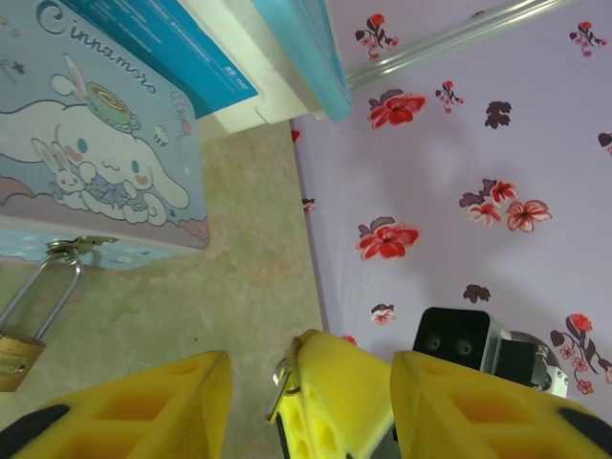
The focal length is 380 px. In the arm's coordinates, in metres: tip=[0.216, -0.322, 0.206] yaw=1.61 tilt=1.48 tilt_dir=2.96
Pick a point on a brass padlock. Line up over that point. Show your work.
Brass padlock: pixel (13, 360)
Going straight down, the gripper lands: left of the picture
Error right in the picture ≈ 0.023 m
Error up in the picture ≈ 0.039 m
Picture right, in the arm's axes = (cos(yaw), sin(yaw)) = (cos(1.61), sin(1.61)) = (-0.039, 0.999)
Picture up, in the arm's axes = (-sin(yaw), cos(yaw)) = (-0.999, -0.039)
Move = error right * picture right + error up * picture up = 0.023 * (-0.039, 0.999) + 0.039 * (-0.999, -0.039) = (-0.040, 0.021) m
Target = tip + move = (0.216, -0.322) + (-0.040, 0.021) = (0.176, -0.301) m
Length of the move = sqrt((-0.040)^2 + 0.021^2) = 0.045 m
Already lined up (within 0.02 m)? 0.045 >= 0.02, so no
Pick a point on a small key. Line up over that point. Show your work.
Small key: pixel (280, 382)
Going straight down, the gripper lands: left of the picture
Error right in the picture ≈ 0.034 m
Error up in the picture ≈ 0.010 m
Picture right, in the arm's axes = (cos(yaw), sin(yaw)) = (cos(1.61), sin(1.61)) = (-0.039, 0.999)
Picture up, in the arm's axes = (-sin(yaw), cos(yaw)) = (-0.999, -0.039)
Move = error right * picture right + error up * picture up = 0.034 * (-0.039, 0.999) + 0.010 * (-0.999, -0.039) = (-0.011, 0.034) m
Target = tip + move = (0.216, -0.322) + (-0.011, 0.034) = (0.205, -0.288) m
Length of the move = sqrt((-0.011)^2 + 0.034^2) = 0.036 m
Already lined up (within 0.02 m)? 0.036 >= 0.02, so no
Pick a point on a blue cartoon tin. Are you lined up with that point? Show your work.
Blue cartoon tin: pixel (92, 143)
Going straight down, the gripper lands: left of the picture
Error right in the picture ≈ -0.034 m (measured parallel to the ground, though from here the point appears right of the landing spot)
Error up in the picture ≈ 0.123 m
Picture right, in the arm's axes = (cos(yaw), sin(yaw)) = (cos(1.61), sin(1.61)) = (-0.039, 0.999)
Picture up, in the arm's axes = (-sin(yaw), cos(yaw)) = (-0.999, -0.039)
Move = error right * picture right + error up * picture up = -0.034 * (-0.039, 0.999) + 0.123 * (-0.999, -0.039) = (-0.122, -0.039) m
Target = tip + move = (0.216, -0.322) + (-0.122, -0.039) = (0.094, -0.361) m
Length of the move = sqrt((-0.122)^2 + (-0.039)^2) = 0.128 m
Lined up (within 0.02 m)? 0.128 >= 0.02, so no
